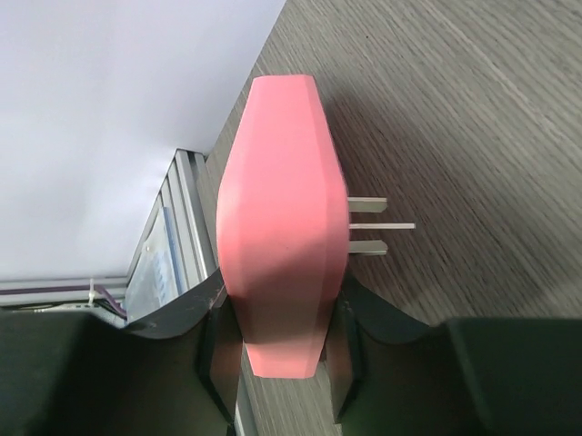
From this vantage point, how far off is the spot at pixel x=180, y=247? Use mm.
Answer:
352 mm or so.
Compute the depth of the spot at pixel x=298, y=44 in camera coordinates. Use mm.
Answer:
Its depth is about 206 mm.
Measure the straight-line distance from the spot at pixel x=206, y=311 to the spot at pixel x=115, y=56. Use mm.
Answer:
Approximately 263 mm.
What is the Euclidean distance between the spot at pixel x=566, y=86 and the spot at pixel x=180, y=247? Use mm.
Answer:
Somewhere around 321 mm.
whether the spot at pixel x=566, y=86 is farther from the viewer than the spot at pixel x=115, y=56
Reply YES or NO.
Answer:
NO
Along the viewing direction, how far away is the spot at pixel x=399, y=222? Use mm.
Answer:
Looks like 145 mm.
How far does the spot at pixel x=298, y=44 sit from the spot at pixel x=399, y=222? Use mm.
Answer:
Close to 125 mm.
